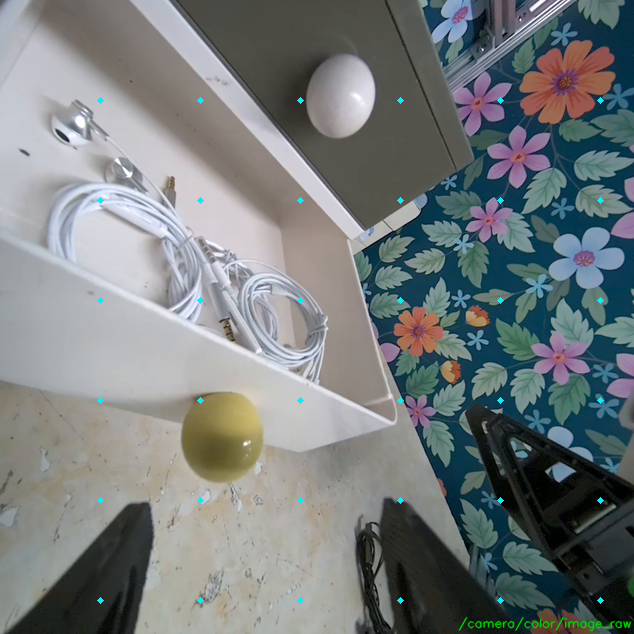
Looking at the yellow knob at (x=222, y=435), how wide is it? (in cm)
2.7 centimetres.
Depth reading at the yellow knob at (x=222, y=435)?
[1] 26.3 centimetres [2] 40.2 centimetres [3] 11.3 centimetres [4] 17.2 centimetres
[3]
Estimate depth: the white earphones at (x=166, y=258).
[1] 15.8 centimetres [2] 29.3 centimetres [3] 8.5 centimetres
[1]
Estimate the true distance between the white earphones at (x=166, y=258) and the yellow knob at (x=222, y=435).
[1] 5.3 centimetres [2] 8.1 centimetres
[2]
